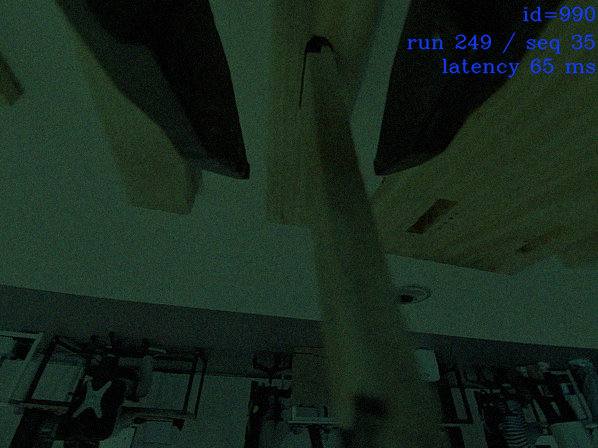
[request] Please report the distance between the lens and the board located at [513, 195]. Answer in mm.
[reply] Around 161mm.
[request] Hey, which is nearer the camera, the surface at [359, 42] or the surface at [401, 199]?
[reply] Looks like the surface at [359, 42].
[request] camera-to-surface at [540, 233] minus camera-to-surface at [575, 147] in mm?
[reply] That's about 53mm.
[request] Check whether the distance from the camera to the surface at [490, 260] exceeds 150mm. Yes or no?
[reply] Yes
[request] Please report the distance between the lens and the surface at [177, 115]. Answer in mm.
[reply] That's 59mm.
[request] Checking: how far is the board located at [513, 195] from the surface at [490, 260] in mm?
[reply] Estimated: 73mm.
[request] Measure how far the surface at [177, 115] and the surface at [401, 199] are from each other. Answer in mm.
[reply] I get 139mm.
